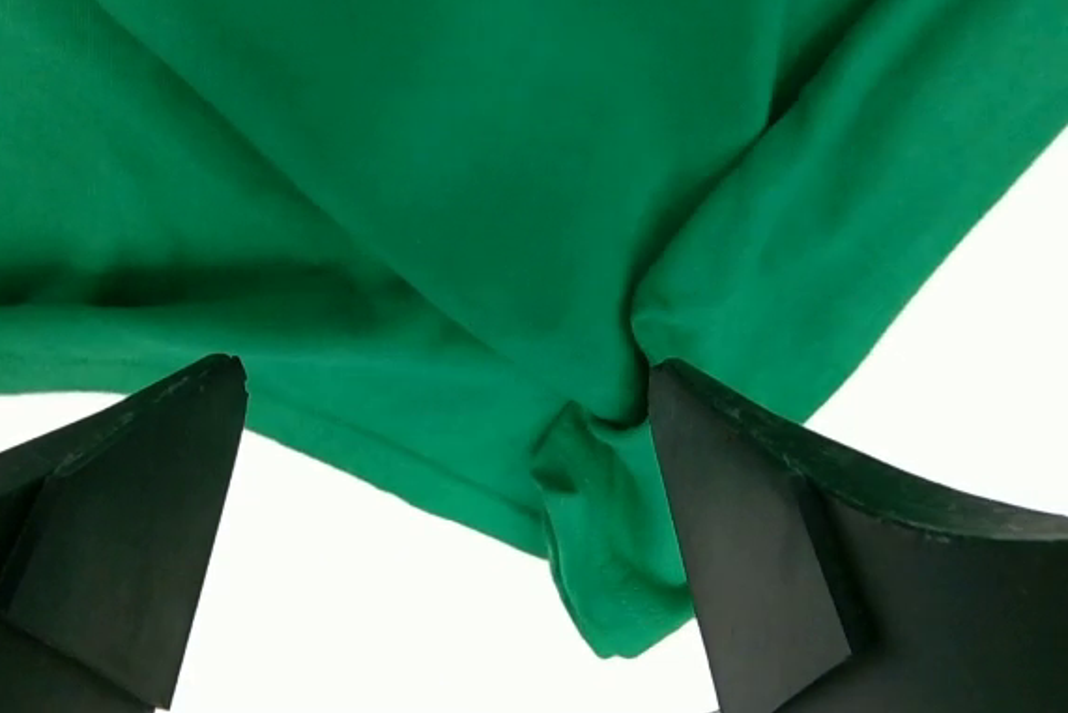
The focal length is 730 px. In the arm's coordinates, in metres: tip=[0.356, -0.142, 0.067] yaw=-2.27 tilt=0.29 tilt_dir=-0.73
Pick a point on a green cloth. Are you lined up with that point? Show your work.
Green cloth: pixel (451, 120)
Spot straight below the gripper: (450, 235)
Error right in the picture ≈ 0.001 m
Error up in the picture ≈ 0.031 m
Picture right, in the arm's axes = (cos(yaw), sin(yaw)) = (cos(-2.27), sin(-2.27)) = (-0.644, -0.765)
Picture up, in the arm's axes = (-sin(yaw), cos(yaw)) = (0.765, -0.644)
Move = error right × picture right + error up × picture up = 0.001 × (-0.644, -0.765) + 0.031 × (0.765, -0.644) = (0.023, -0.021) m
Target = tip + move = (0.356, -0.142) + (0.023, -0.021) = (0.379, -0.163) m
Distance to move = √(0.023² + (-0.021)²) = 0.031 m
Lined up (within 0.02 m)? 0.031 ≥ 0.02, so no
